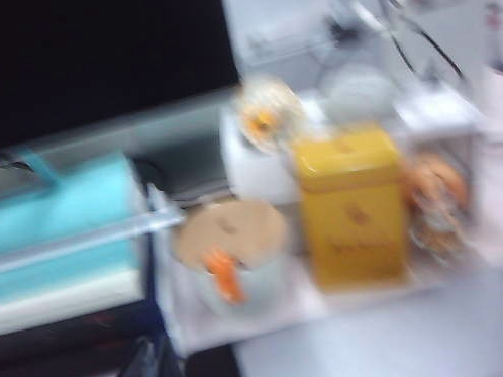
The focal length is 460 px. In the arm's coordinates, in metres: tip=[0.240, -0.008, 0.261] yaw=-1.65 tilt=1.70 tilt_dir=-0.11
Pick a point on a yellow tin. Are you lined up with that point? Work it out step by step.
Yellow tin: at (349, 206)
Going straight down, the gripper lands: below the image
Offset right in the image ≈ 0.098 m
Offset up in the image ≈ 0.273 m
Image right, in the arm's axes = (cos(yaw), sin(yaw)) = (cos(-1.65), sin(-1.65)) = (-0.079, -0.997)
Image up, in the arm's axes = (-sin(yaw), cos(yaw)) = (0.997, -0.079)
Move = offset right × image right + offset up × image up = 0.098 × (-0.079, -0.997) + 0.273 × (0.997, -0.079) = (0.264, -0.119) m
New position = tip + move = (0.240, -0.008) + (0.264, -0.119) = (0.504, -0.127) m
Distance to move = √(0.264² + (-0.119)²) = 0.290 m
Lined up (within 0.02 m)? 0.290 ≥ 0.02, so no
